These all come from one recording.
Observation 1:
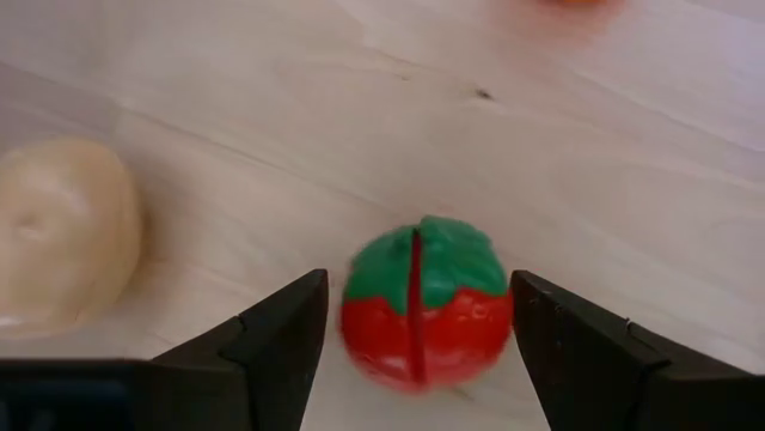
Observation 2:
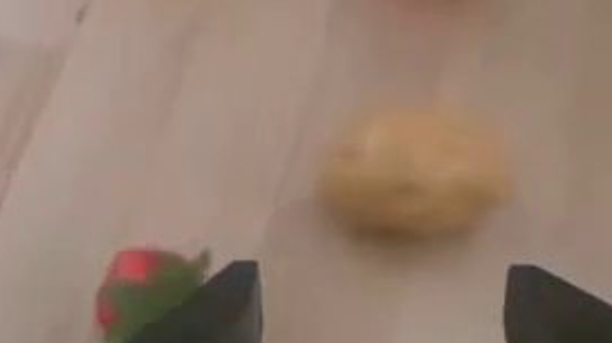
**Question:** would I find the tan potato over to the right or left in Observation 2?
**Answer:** right

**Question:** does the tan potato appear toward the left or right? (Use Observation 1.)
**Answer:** left

